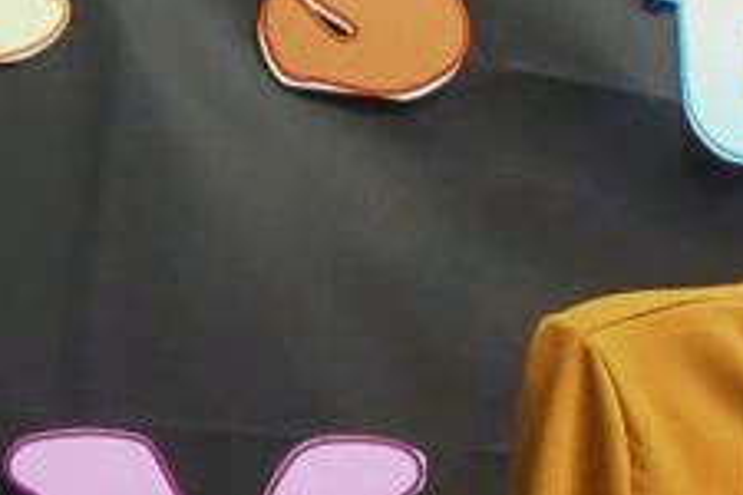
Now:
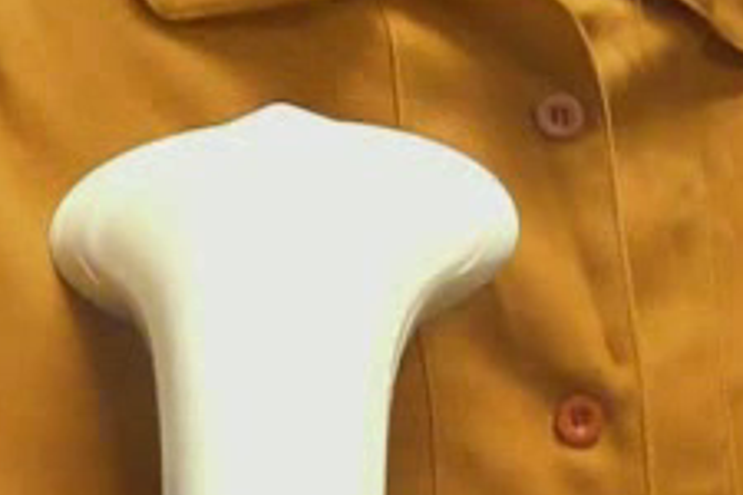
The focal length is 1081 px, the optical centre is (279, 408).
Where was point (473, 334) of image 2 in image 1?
out of view
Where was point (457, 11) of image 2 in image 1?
out of view
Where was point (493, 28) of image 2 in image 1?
out of view
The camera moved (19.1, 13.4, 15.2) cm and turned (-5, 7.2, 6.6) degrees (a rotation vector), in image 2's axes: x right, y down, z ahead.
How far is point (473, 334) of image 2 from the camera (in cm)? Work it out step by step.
Same point in image 1: out of view, so can't triangulate
Estimated depth ~ 30.2 cm
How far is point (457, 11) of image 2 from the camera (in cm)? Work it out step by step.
Same point in image 1: out of view, so can't triangulate
Estimated depth ~ 29.1 cm
